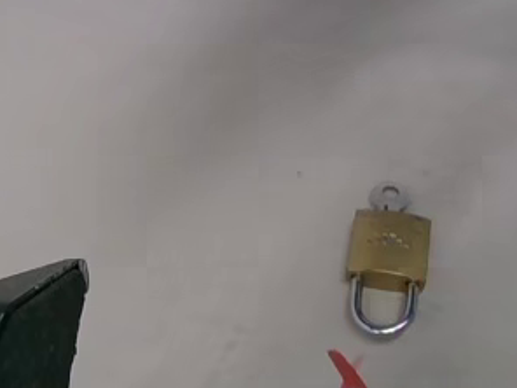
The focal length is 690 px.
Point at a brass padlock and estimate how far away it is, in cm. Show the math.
Location: (388, 249)
Edge pixels: (348, 254), (427, 265)
Span in the image = sqrt((427 - 348)**2 + (265 - 254)**2) = 80 px
True span ~ 2.3 cm
Distance = focal length * true span / span in the image = 690 * 2.3 / 80 = 19.8 cm
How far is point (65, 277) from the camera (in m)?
0.093
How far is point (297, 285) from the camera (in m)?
0.200
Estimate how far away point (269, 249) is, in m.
0.207
